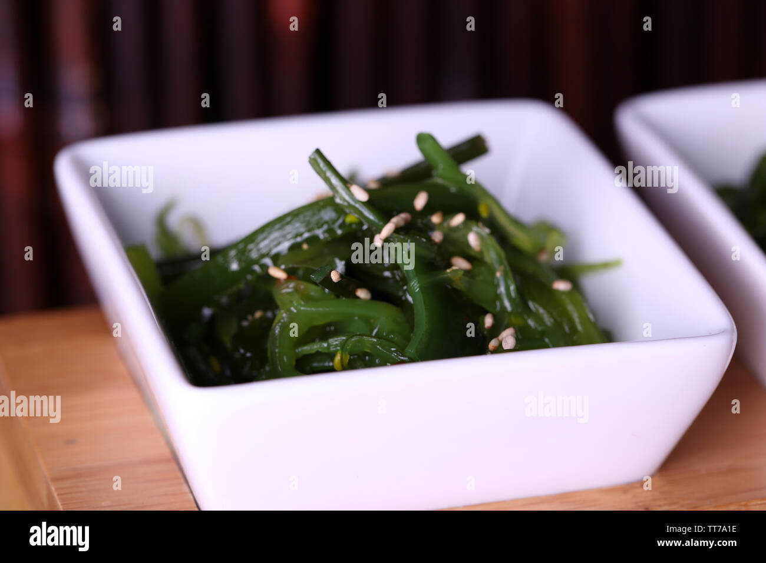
How much farther off is the seaweed salad located at x=372, y=279 than pixel x=494, y=368? [mm] -> 34 millimeters
How much farther off is pixel x=89, y=337 than the white square bowl located at x=423, y=399? [mm] -> 76 millimeters
Please identify which of pixel x=730, y=139 and pixel x=23, y=388 is nearest the camera. -> Pixel x=23, y=388
How far from the white square bowl located at x=423, y=399 is the seaweed salad located at x=372, y=279? [mm] -> 40 millimeters
What is the true 3D distance from pixel x=23, y=388 to pixel x=730, y=139? [mm] -> 175 millimeters
Say how far pixel x=494, y=368 is from pixel x=89, y=337. [mm] -> 111 millimeters
